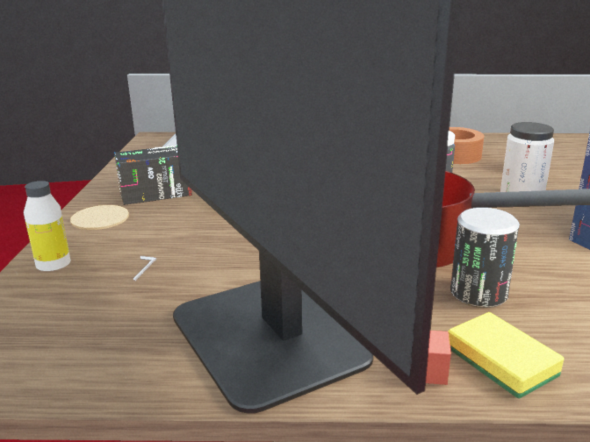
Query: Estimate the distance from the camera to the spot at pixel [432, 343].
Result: 25 in
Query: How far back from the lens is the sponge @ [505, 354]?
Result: 25 in
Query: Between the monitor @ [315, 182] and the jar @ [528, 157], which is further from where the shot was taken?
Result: the jar
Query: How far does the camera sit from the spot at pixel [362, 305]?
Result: 19 in
